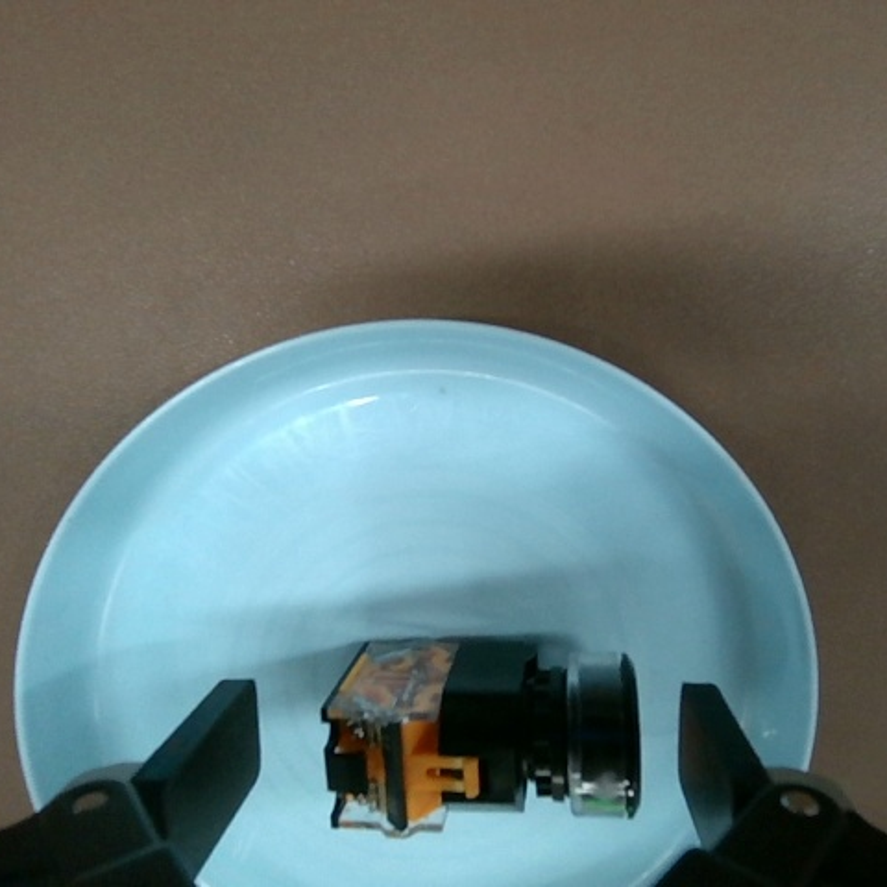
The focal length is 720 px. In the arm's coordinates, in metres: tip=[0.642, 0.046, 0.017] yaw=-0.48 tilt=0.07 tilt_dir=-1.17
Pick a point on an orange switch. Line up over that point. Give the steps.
Orange switch: pixel (473, 730)
Spot straight below the gripper: (469, 722)
Error right in the picture ≈ 0.001 m
Error up in the picture ≈ 0.006 m
Picture right, in the arm's axes = (cos(yaw), sin(yaw)) = (cos(-0.48), sin(-0.48)) = (0.887, -0.462)
Picture up, in the arm's axes = (-sin(yaw), cos(yaw)) = (0.462, 0.887)
Move = error right × picture right + error up × picture up = 0.001 × (0.887, -0.462) + 0.006 × (0.462, 0.887) = (0.004, 0.005) m
Goal = tip + move = (0.642, 0.046) + (0.004, 0.005) = (0.646, 0.051) m
Length of the move = √(0.004² + 0.005²) = 0.006 m
Lined up to begin with (within 0.02 m)? 0.006 < 0.02, so yes
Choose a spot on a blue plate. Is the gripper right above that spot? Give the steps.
Blue plate: pixel (196, 520)
Spot straight below the gripper: (469, 722)
Error right in the picture ≈ -0.062 m
Error up in the picture ≈ 0.046 m
Picture right, in the arm's axes = (cos(yaw), sin(yaw)) = (cos(-0.48), sin(-0.48)) = (0.887, -0.462)
Picture up, in the arm's axes = (-sin(yaw), cos(yaw)) = (0.462, 0.887)
Move = error right × picture right + error up × picture up = -0.062 × (0.887, -0.462) + 0.046 × (0.462, 0.887) = (-0.034, 0.069) m
Goal = tip + move = (0.642, 0.046) + (-0.034, 0.069) = (0.608, 0.115) m
Length of the move = √((-0.034)² + 0.069²) = 0.077 m
Lined up (within 0.02 m)? 0.077 ≥ 0.02, so no
